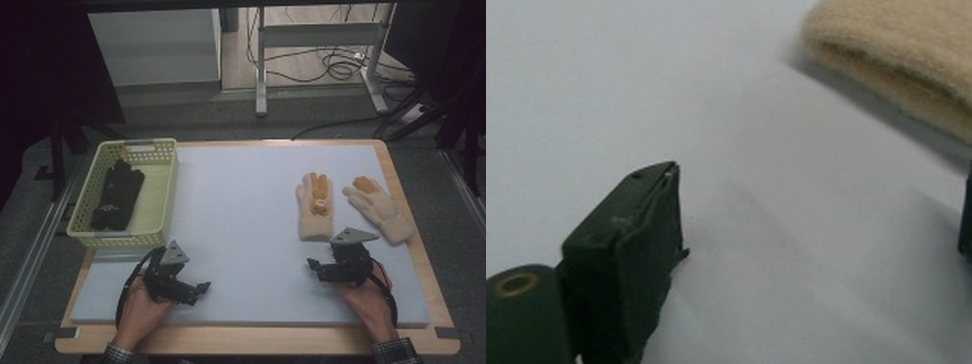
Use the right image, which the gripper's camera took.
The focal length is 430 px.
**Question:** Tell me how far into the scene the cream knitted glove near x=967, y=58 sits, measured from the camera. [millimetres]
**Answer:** The z-distance from the camera to the cream knitted glove near x=967, y=58 is 97 mm.

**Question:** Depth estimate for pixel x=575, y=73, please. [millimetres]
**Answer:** Pixel x=575, y=73 has a depth from the camera of 149 mm.

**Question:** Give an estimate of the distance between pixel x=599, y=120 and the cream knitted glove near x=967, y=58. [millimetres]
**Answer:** The actual distance between pixel x=599, y=120 and the cream knitted glove near x=967, y=58 is close to 107 mm.

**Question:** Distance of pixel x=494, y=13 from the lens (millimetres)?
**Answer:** Pixel x=494, y=13 is at a depth of 167 mm.

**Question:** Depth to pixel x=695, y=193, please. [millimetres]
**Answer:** From the viewpoint of this photo, pixel x=695, y=193 is 123 mm away.

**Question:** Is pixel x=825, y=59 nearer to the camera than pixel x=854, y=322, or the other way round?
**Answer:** Out of pixel x=854, y=322 and pixel x=825, y=59, closest to the camera is pixel x=854, y=322.

